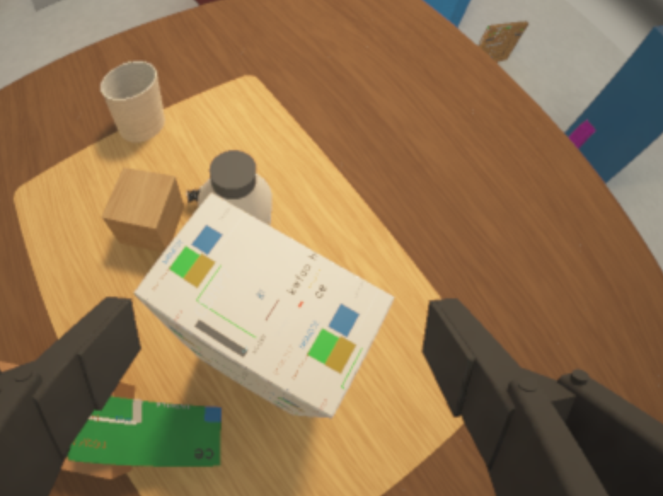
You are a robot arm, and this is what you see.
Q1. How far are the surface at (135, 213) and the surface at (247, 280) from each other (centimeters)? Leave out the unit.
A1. 18.5

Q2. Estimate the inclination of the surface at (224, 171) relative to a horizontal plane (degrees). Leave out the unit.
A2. 0

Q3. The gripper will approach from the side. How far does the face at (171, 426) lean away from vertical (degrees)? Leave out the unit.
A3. 55

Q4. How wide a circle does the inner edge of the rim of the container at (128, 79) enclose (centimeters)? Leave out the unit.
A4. 5.5

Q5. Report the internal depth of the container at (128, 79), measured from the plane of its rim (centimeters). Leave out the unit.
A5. 6.4

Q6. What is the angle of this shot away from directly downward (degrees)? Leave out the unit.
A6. 26

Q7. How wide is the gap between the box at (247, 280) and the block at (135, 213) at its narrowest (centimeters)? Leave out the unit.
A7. 7.5

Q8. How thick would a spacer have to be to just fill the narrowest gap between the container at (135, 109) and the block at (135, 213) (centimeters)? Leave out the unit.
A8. 6.9

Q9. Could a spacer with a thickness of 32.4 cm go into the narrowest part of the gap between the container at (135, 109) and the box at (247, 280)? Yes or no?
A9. No

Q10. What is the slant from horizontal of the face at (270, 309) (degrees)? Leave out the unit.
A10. 0

